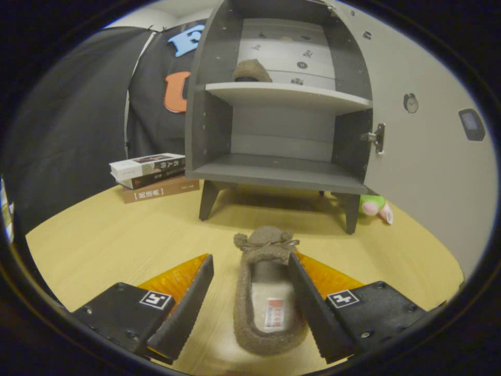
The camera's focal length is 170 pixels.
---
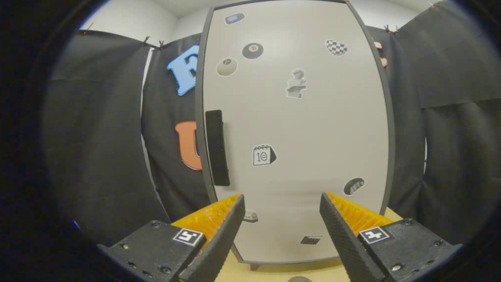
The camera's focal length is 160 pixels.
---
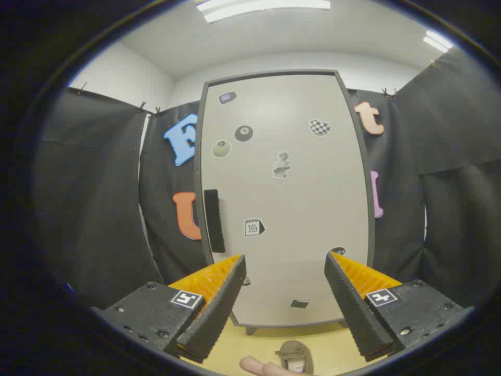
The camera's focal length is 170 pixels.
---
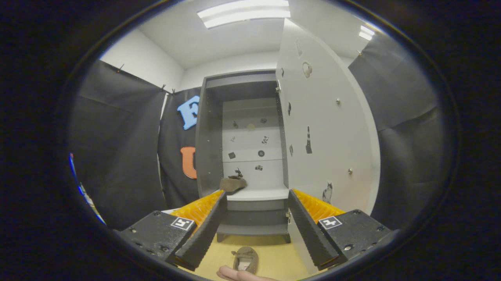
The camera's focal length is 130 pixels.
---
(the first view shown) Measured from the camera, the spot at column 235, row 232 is 330 millimetres away.
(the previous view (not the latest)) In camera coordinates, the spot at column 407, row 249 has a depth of 626 millimetres.
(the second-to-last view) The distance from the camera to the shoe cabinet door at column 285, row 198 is 317 millimetres.
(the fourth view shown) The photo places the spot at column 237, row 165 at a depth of 727 millimetres.
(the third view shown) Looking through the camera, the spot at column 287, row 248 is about 309 millimetres away.
